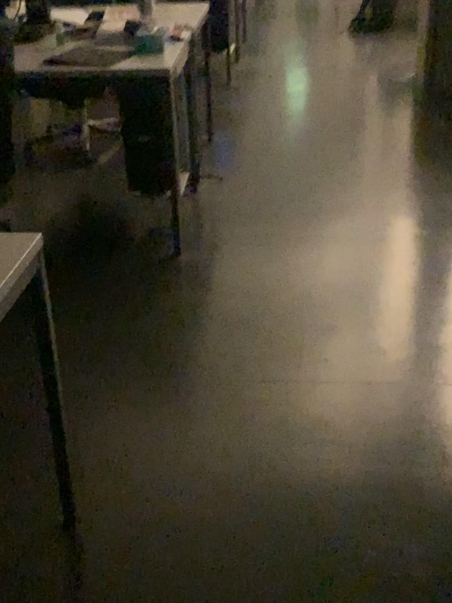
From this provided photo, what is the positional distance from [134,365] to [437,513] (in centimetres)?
108

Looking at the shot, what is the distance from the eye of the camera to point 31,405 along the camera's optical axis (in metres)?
2.54

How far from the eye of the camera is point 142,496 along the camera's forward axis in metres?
2.16

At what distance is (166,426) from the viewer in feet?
7.95

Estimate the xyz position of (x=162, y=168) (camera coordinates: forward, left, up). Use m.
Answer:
(3.59, 0.26, 0.54)

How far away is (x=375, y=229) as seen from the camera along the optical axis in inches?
144

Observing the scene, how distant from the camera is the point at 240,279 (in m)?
3.27

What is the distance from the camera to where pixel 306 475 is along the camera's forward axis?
2.20m

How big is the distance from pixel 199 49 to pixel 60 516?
97.9 inches

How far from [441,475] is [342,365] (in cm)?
58

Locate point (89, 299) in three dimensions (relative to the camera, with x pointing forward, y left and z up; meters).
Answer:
(3.15, 0.49, 0.01)

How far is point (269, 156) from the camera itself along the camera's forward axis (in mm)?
4568

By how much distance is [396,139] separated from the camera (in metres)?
4.76

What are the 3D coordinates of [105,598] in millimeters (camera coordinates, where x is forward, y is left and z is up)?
(1856, 258, -636)

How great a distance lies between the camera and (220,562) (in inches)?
76.3

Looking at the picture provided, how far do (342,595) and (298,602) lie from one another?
10cm
